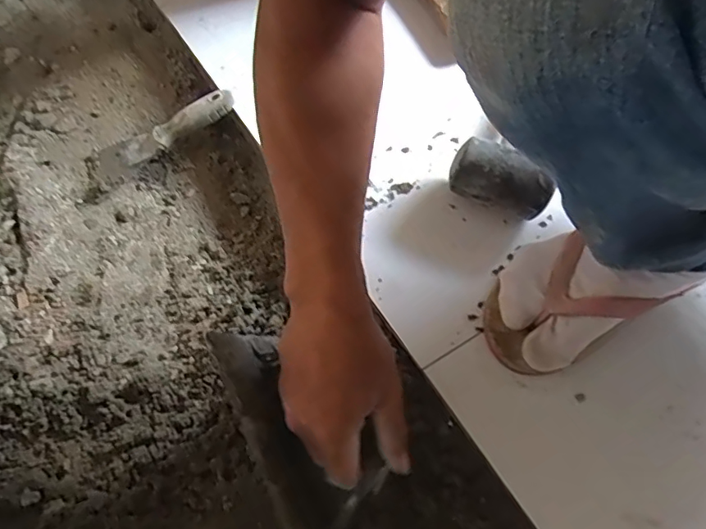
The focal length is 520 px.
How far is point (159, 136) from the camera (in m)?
0.607
